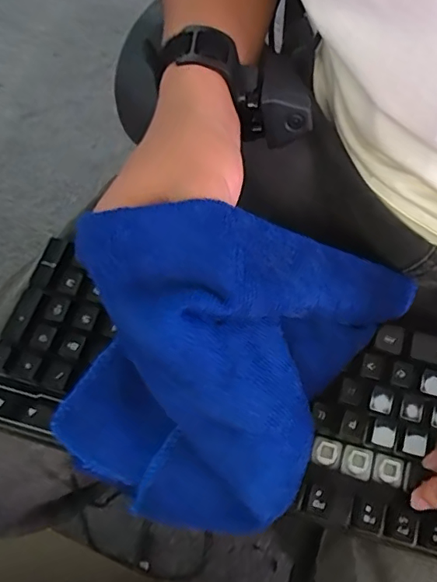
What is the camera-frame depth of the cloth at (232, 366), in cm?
27.7
